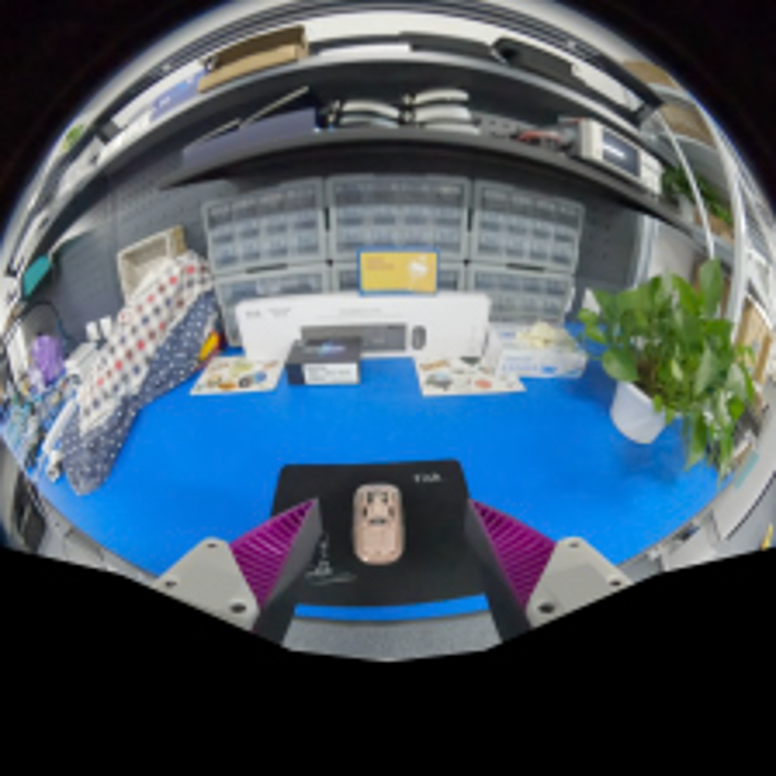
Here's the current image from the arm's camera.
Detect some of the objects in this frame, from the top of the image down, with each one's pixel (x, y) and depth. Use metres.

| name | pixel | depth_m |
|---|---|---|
| clear plastic storage drawer | [413, 213] | 0.540 |
| clear plastic storage drawer | [282, 223] | 0.542 |
| clear plastic storage drawer | [510, 223] | 0.544 |
| yellow box | [389, 271] | 0.551 |
| clear plastic storage drawer | [344, 278] | 0.619 |
| clear plastic storage drawer | [233, 289] | 0.621 |
| clear plastic storage drawer | [517, 296] | 0.653 |
| white keyboard box | [452, 323] | 0.615 |
| white tissue box | [510, 351] | 0.569 |
| small black box | [337, 358] | 0.570 |
| sticker sheet | [226, 375] | 0.620 |
| sticker sheet | [438, 379] | 0.598 |
| black mouse pad | [438, 562] | 0.301 |

